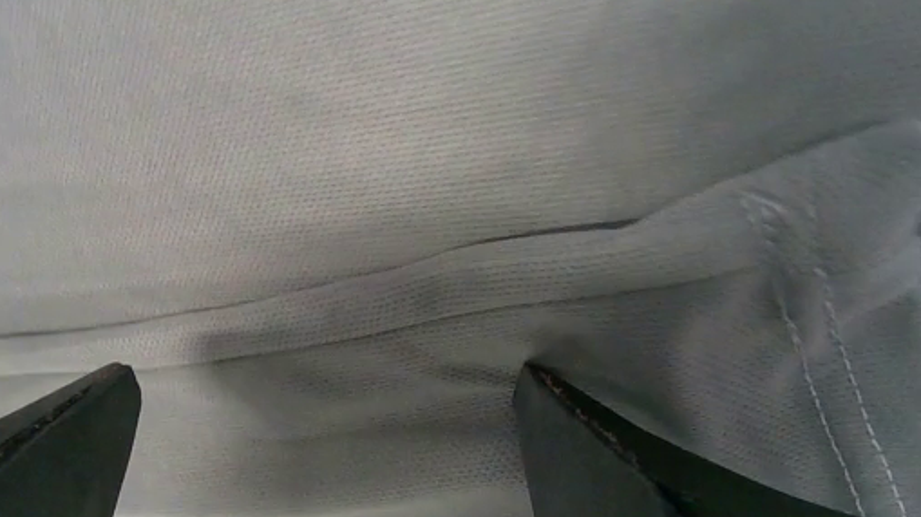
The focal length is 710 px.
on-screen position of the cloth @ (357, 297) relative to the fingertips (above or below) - above
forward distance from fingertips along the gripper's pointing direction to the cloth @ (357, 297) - 0.017 m
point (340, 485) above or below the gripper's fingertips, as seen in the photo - below
